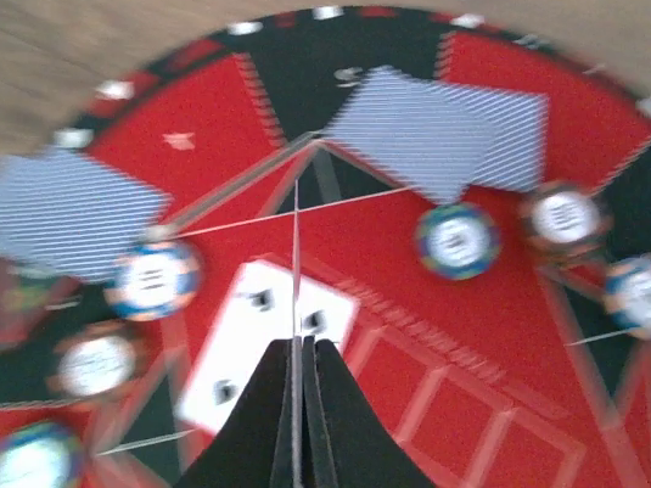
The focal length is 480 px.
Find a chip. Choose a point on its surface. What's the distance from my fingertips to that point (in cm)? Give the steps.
Where the fingertips would meet: at (299, 367), depth ≈ 9.5 cm
Chip: at (458, 241), depth ≈ 26.0 cm
Forward = object depth - fingertip depth = 26.0 - 9.5 = 16.5 cm
Right of the fingertips ≈ 8.9 cm
Down from the fingertips ≈ -0.9 cm
Total distance = √(forward² + right² + down²) = √(16.5² + 8.9² + (-0.9)²) = 18.8 cm
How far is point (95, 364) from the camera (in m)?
0.238
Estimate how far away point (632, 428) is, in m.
0.231
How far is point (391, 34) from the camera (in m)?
0.318
